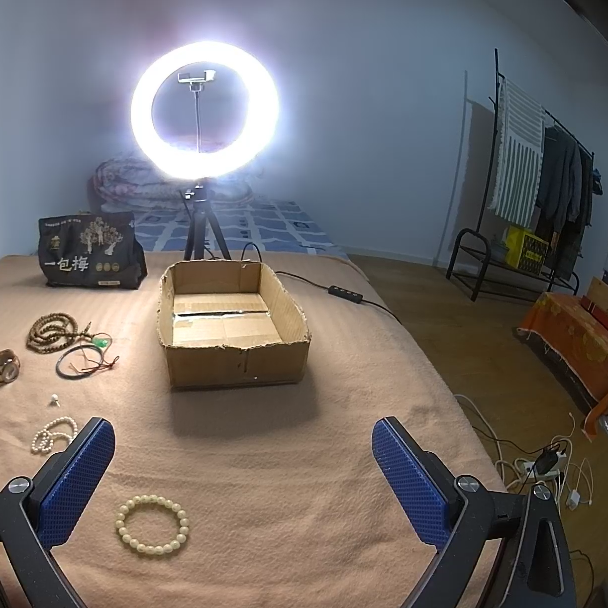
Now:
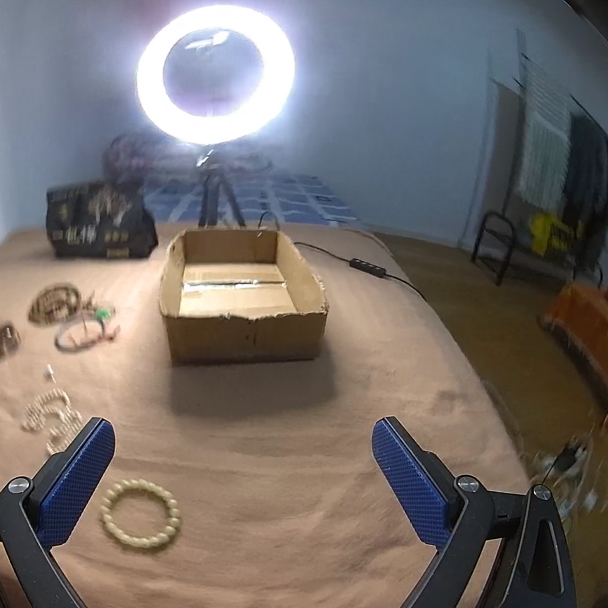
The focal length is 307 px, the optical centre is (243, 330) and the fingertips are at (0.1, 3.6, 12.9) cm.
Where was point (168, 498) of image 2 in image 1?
[178, 509]
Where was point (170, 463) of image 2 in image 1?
[176, 479]
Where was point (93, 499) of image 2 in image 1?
[106, 512]
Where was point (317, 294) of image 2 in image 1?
[300, 324]
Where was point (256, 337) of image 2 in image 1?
[246, 364]
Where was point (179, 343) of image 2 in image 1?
[178, 371]
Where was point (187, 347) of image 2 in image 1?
[184, 374]
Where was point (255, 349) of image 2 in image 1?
[245, 375]
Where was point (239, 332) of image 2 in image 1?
[231, 361]
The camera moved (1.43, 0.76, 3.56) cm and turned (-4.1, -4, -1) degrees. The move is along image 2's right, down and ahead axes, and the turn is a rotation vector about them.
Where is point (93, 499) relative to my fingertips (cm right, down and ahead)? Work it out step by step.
Match in image 1: (106, 512)
Lens distortion: large, but it has little effect on this depth
Without the rotation = (106, 512) rotated by (4.1, 4, 1) degrees = (133, 477)
Shift in x = 133 - 93 = 40 px
Pixels from centre = 133 - 243 = -110 px
Depth = (focal length * move right - pixels from centre * move ahead) / shift = (307 * 1.43 - (-110) * 3.56) / 40 = (439.01 - (-391.6)) / 40 = 830.61 / 40 = 20.8 cm
Right of the camera: about -12.6 cm
Down from the camera: about 14.3 cm
From the fingertips = (right, down, depth) - fingertips = (-12.6, 14.3, 20.8) - (0.1, 3.6, 12.9) = (-12.7, 10.7, 7.9) cm
If I closed now, would that point be between the fingertips? no
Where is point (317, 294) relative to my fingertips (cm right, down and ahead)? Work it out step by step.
Match in image 1: (300, 324)
Lens distortion: small
Without the rotation = (300, 324) rotated by (4.1, 4, 1) degrees = (323, 303)
Shift in y = 303 - 294 = 9 px, too small to triangulate
Depth by eye: about 34.0 cm
Right of the camera: about 8.4 cm
Down from the camera: about -4.0 cm
From the fingertips = (right, down, depth) - fingertips = (8.4, -4.0, 34.0) - (0.1, 3.6, 12.9) = (8.3, -7.6, 21.1) cm
If I closed now, would that point be between the fingertips? no
